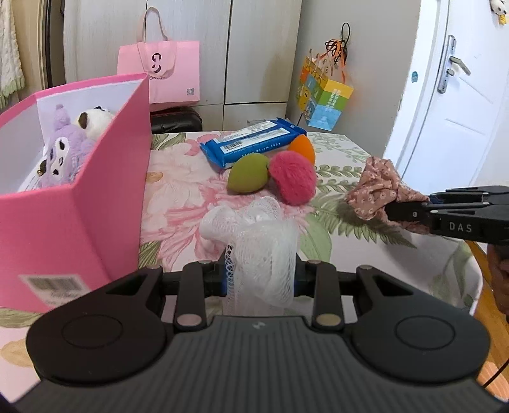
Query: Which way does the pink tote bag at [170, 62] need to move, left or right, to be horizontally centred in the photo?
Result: right
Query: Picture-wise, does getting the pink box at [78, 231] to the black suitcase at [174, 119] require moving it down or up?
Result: up
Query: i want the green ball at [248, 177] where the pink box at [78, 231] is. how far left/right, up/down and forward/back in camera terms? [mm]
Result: 66 to the left, 35 down and 171 back
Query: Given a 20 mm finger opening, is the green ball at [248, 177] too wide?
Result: yep
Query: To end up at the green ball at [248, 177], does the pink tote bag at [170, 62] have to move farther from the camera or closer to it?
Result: closer
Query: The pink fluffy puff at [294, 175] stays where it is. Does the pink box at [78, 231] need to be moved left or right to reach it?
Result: right
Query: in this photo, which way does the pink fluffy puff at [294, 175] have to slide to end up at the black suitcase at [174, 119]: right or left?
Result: left
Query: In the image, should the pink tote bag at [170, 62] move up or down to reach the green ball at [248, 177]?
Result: down
